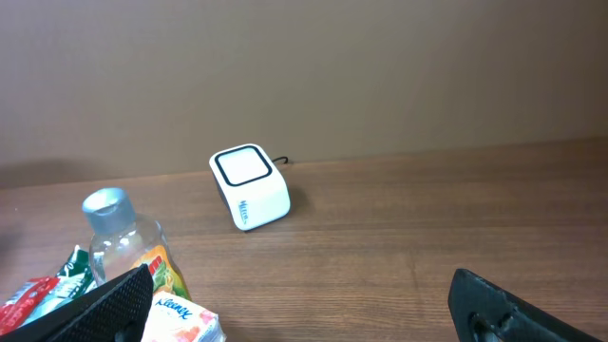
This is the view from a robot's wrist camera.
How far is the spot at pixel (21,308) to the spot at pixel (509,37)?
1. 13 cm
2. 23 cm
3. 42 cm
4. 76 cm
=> 4.
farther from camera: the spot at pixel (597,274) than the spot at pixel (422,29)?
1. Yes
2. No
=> 2.
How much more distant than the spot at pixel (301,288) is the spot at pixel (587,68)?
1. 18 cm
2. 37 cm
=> 1.
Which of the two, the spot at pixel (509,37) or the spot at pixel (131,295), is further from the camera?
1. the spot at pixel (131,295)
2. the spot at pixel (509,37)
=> 2.
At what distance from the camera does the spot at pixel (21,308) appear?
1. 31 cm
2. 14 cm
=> 1.
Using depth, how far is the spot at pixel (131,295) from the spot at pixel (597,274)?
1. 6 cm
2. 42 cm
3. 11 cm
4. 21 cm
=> 2.
